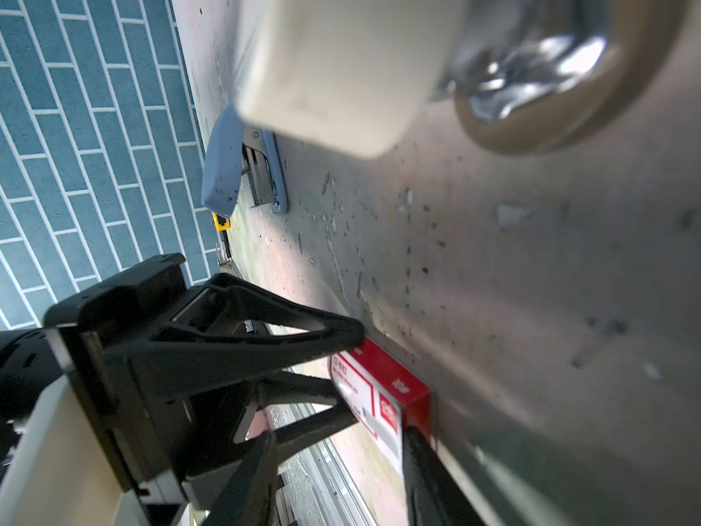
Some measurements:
(1) What's the depth of the spot at [297, 256] in this frame? (in cm)
Solution: 19.2
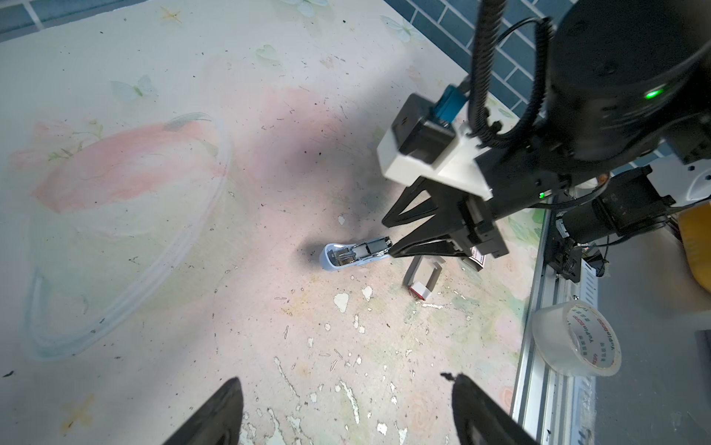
(2) What's the depth of the spot at [626, 375] in this frame? (in cm)
Solution: 40.0
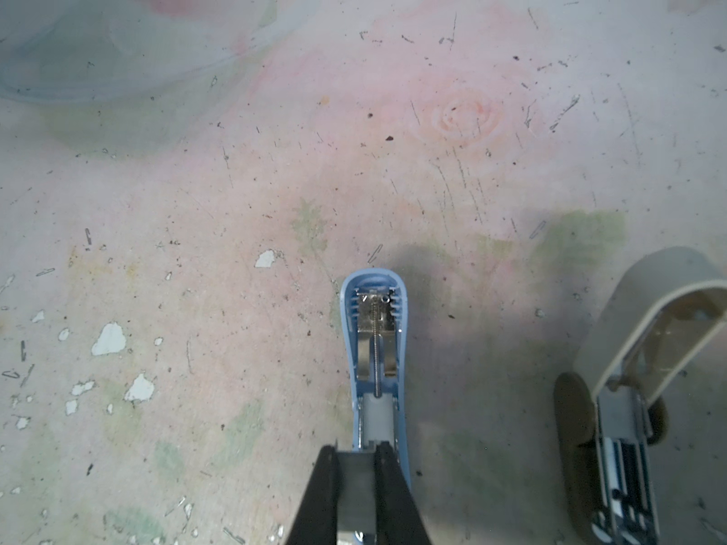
(3) What's the depth of the spot at [289, 180] in this frame? (in cm)
Solution: 18.9
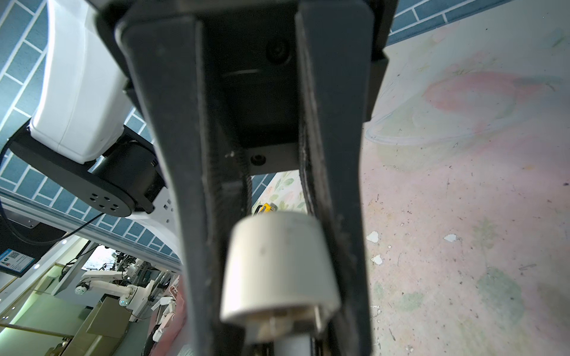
(4) What's the depth of the spot at [425, 322] in this frame? (in cm)
Solution: 22.1
